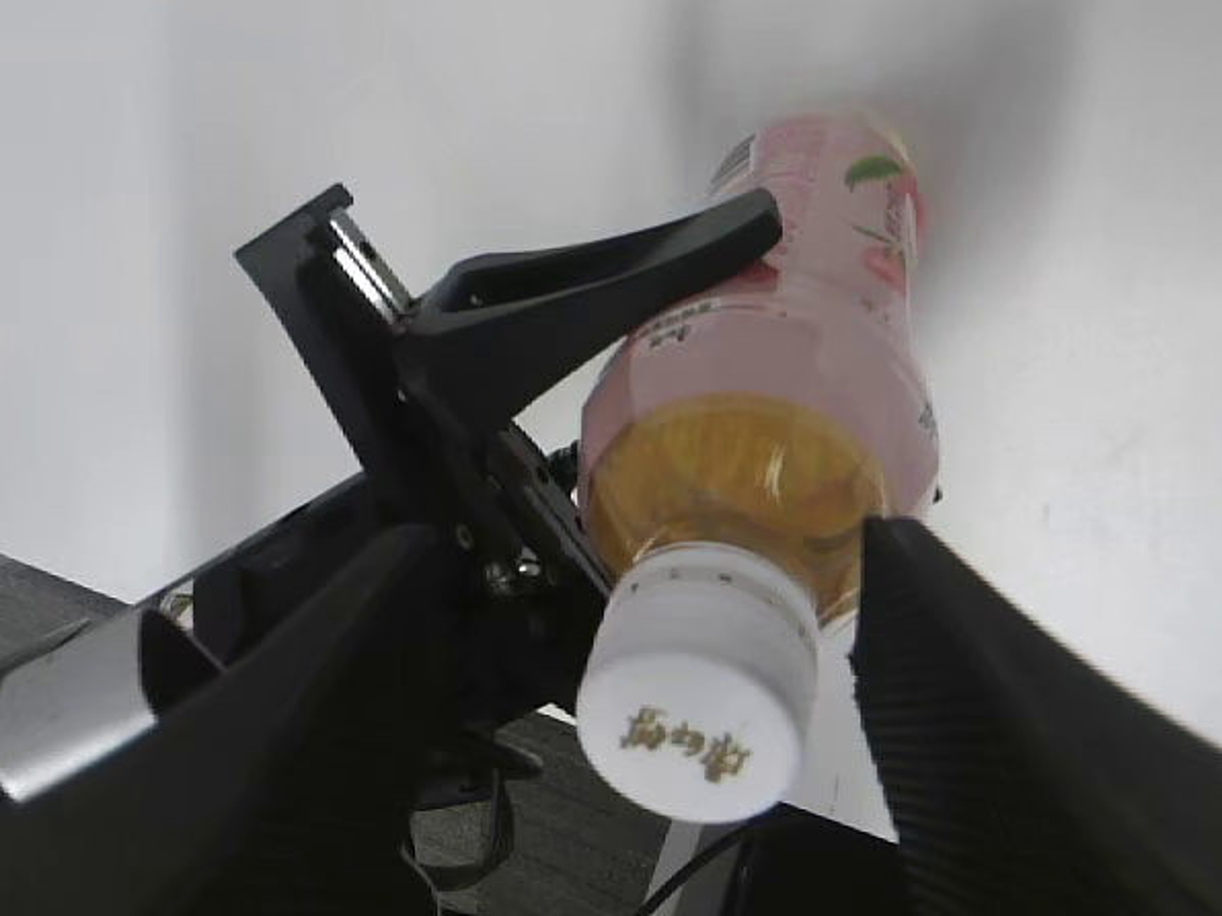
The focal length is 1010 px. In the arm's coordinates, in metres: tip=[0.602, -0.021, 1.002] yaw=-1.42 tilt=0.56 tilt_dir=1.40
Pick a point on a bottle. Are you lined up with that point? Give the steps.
Bottle: pixel (758, 422)
Going straight down, the gripper lands at: (649, 597)
Offset right in the image ≈ 0.004 m
Offset up in the image ≈ 0.017 m
Image right, in the arm's axes = (cos(yaw), sin(yaw)) = (cos(-1.42), sin(-1.42)) = (0.150, -0.989)
Image up, in the arm's axes = (-sin(yaw), cos(yaw)) = (0.989, 0.150)
Move = offset right × image right + offset up × image up = 0.004 × (0.150, -0.989) + 0.017 × (0.989, 0.150) = (0.017, -0.001) m
Target = tip + move = (0.602, -0.021) + (0.017, -0.001) = (0.619, -0.022) m
Distance to move = √(0.017² + (-0.001)²) = 0.017 m
Lined up (within 0.02 m)? 0.017 < 0.02, so yes
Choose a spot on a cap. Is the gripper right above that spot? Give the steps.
Cap: pixel (699, 680)
Going straight down, the gripper lands at: (649, 597)
Offset right in the image ≈ 0.013 m
Offset up in the image ≈ -0.002 m
Image right, in the arm's axes = (cos(yaw), sin(yaw)) = (cos(-1.42), sin(-1.42)) = (0.150, -0.989)
Image up, in the arm's axes = (-sin(yaw), cos(yaw)) = (0.989, 0.150)
Move = offset right × image right + offset up × image up = 0.013 × (0.150, -0.989) + (-0.002) × (0.989, 0.150) = (0.000, -0.013) m
Target = tip + move = (0.602, -0.021) + (0.000, -0.013) = (0.602, -0.034) m
Distance to move = √(0.000² + (-0.013)²) = 0.013 m
Lined up (within 0.02 m)? 0.013 < 0.02, so yes
